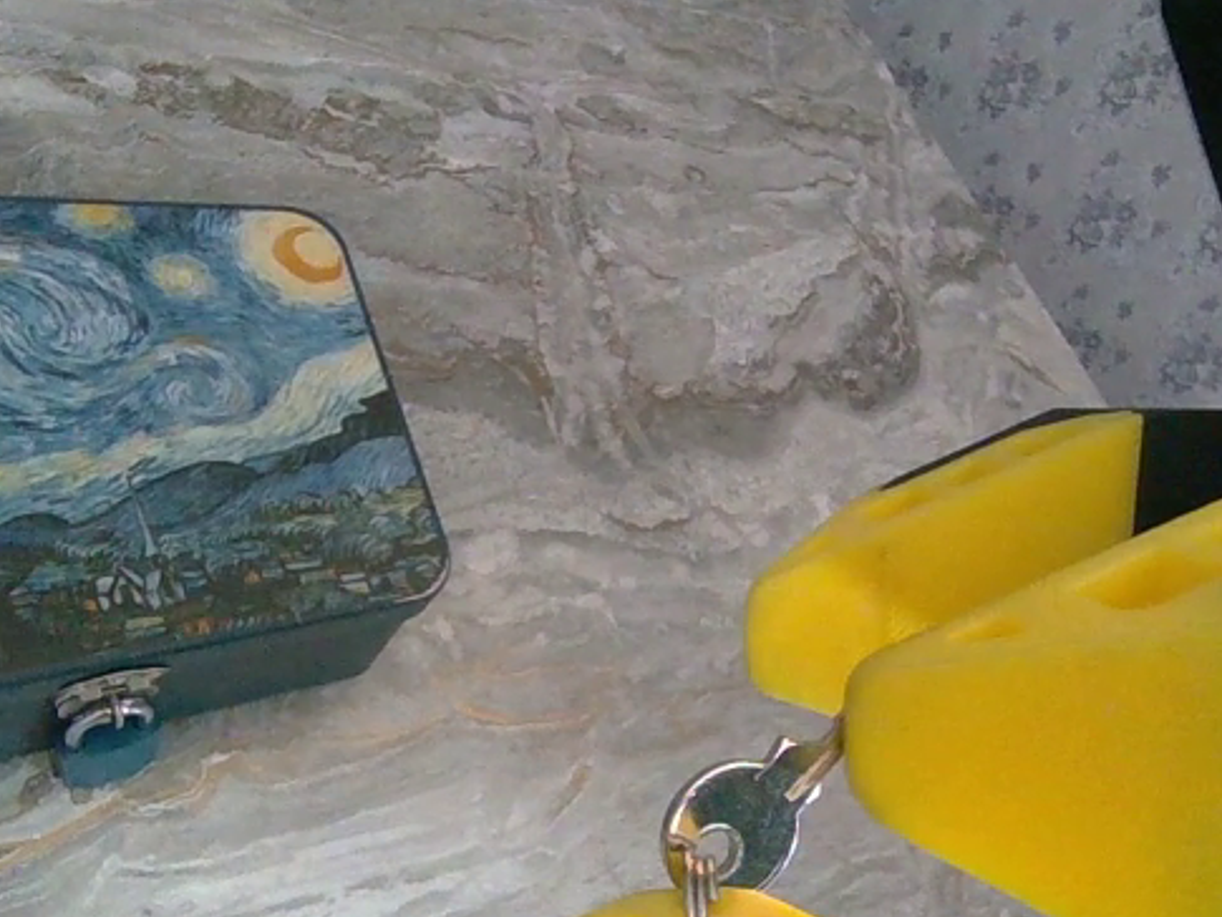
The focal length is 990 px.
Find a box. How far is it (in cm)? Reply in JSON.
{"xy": [149, 512], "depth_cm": 23.9}
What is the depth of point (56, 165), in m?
0.34
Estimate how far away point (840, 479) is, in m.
0.48
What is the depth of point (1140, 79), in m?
0.62
